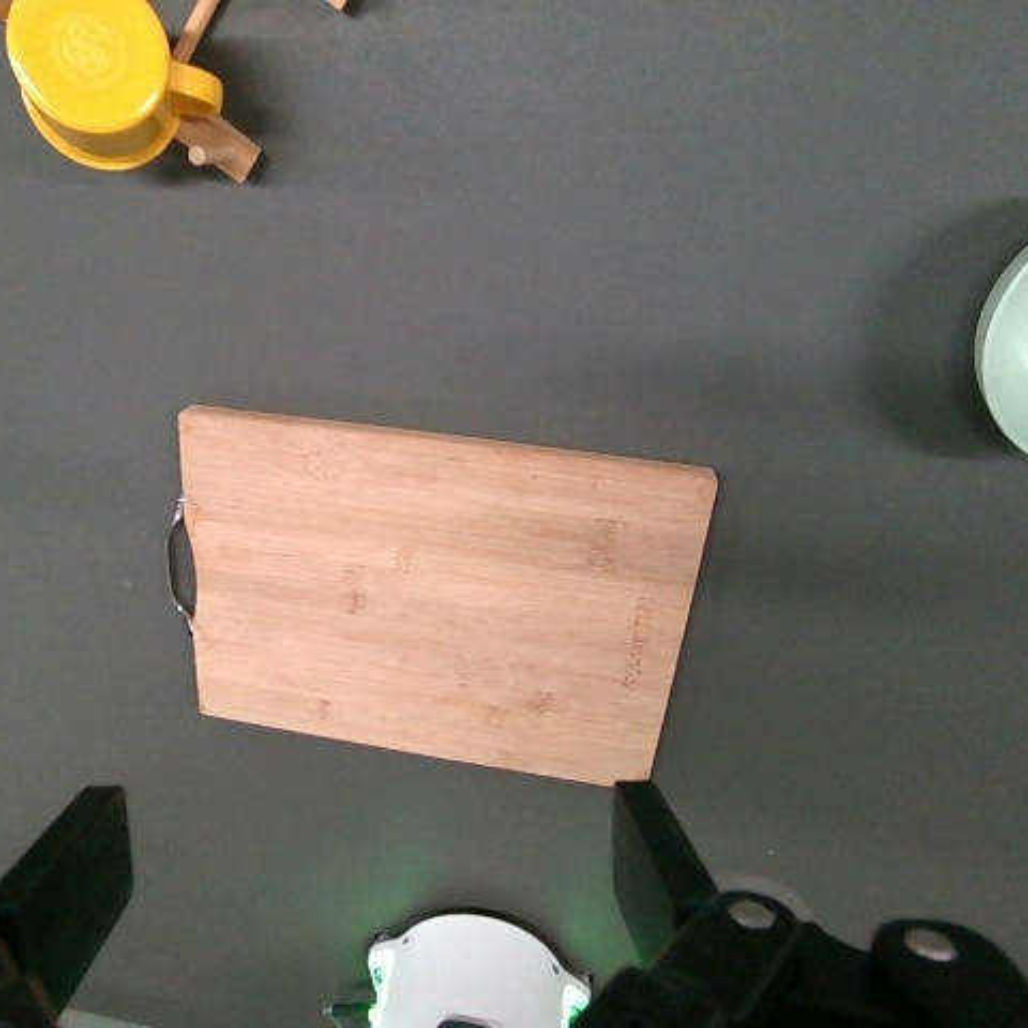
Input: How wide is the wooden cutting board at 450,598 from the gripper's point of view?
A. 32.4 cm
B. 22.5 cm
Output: A. 32.4 cm
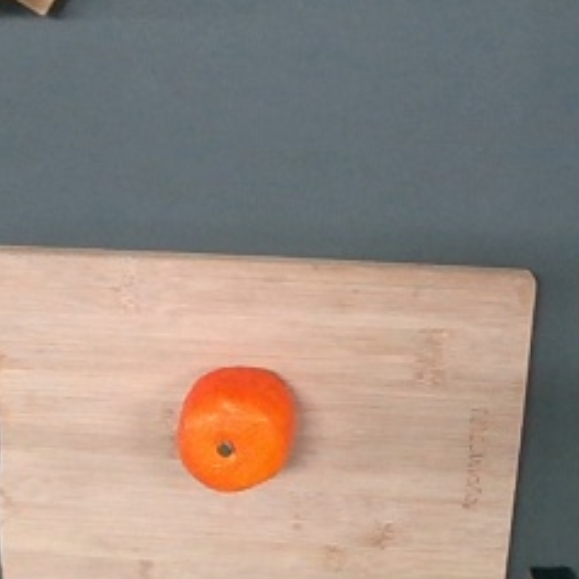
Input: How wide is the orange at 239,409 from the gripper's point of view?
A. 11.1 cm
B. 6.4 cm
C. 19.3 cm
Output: B. 6.4 cm
